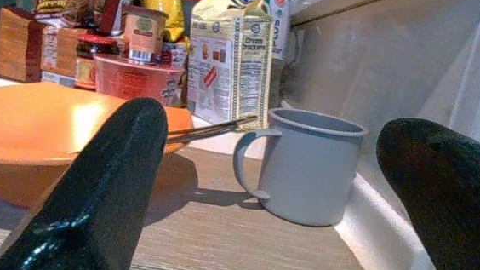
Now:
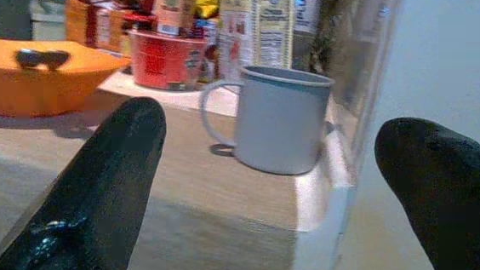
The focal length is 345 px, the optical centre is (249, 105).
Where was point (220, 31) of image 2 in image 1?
[190, 56]
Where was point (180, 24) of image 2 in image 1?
[153, 49]
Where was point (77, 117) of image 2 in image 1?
hidden
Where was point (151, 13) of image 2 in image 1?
[111, 33]
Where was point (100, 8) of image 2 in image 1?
[47, 25]
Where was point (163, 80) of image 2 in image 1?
hidden
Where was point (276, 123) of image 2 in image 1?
[321, 175]
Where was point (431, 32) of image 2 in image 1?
out of view
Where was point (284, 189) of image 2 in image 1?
[338, 246]
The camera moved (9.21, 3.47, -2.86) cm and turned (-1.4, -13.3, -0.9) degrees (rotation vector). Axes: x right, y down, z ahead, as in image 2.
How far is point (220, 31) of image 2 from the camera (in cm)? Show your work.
Same point in image 1: (190, 56)
Lens distortion: small
Corrected for the turn = (190, 56) rotated by (1.4, 13.3, 0.9) degrees = (271, 48)
Disparity in x = 271 - 220 = 51 px
Pixels from centre = 271 - 249 = 22 px
Depth = (focal length · move right - pixels from centre · move ahead) / disparity = (345 · 9.21 - 22 · (-2.86)) / 51 = (3177.45 - (-62.92)) / 51 = 3240.37 / 51 = 63.5 cm
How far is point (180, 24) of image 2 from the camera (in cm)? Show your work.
Same point in image 1: (153, 49)
Lens distortion: small
Corrected for the turn = (153, 49) rotated by (1.4, 13.3, 0.9) degrees = (236, 42)
Disparity in x = 236 - 180 = 56 px
Pixels from centre = 236 - 249 = -13 px
Depth = (focal length · move right - pixels from centre · move ahead) / disparity = (345 · 9.21 - (-13) · (-2.86)) / 56 = (3177.45 - 37.18) / 56 = 3140.27 / 56 = 56.1 cm
